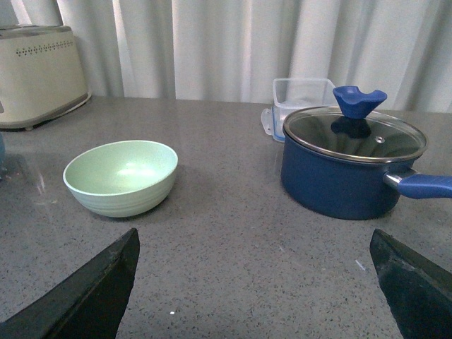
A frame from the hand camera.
Suppose the dark blue saucepan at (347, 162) were carried across to the other side of the gripper. Would the gripper then be to the left of it, as the camera sees it?
A) yes
B) no

B

If horizontal pixel positions are counted from the image's right edge, is the dark blue saucepan's value larger or smaller than the gripper's?
A) smaller
B) larger

A

Which way should the green bowl at (120, 179) slide to reach the farther side edge of the photo, right or left?
A) left
B) right

B

